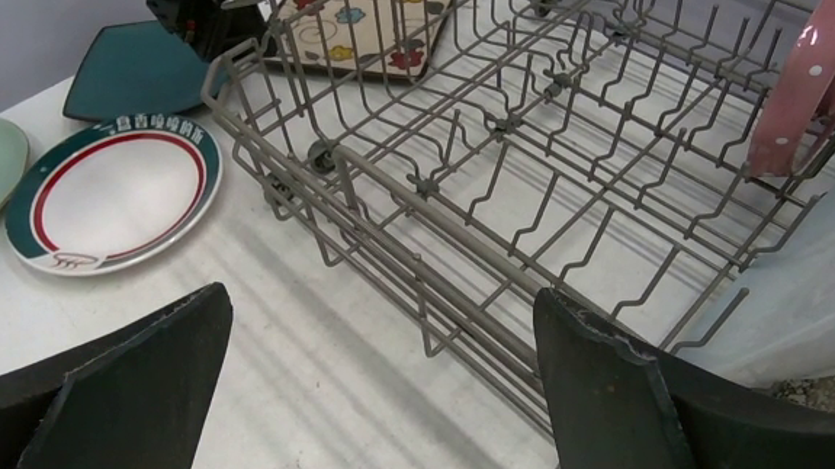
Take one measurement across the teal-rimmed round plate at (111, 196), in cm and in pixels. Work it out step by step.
Real size ≈ 19.7 cm
Edge pixels: (13, 245), (216, 144)
Size in the image = √((216 - 13)² + (245 - 144)²) = 227 px
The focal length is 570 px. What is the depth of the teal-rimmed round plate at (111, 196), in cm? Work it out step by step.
Distance = focal length × real size / size in the image = 570 × 19.7 / 227 = 49.5 cm
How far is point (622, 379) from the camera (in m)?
0.093
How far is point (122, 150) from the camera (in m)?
0.574
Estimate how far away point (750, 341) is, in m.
0.298
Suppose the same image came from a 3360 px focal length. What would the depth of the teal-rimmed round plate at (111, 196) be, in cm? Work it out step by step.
Distance = focal length × real size / size in the image = 3360 × 19.7 / 227 = 291.6 cm
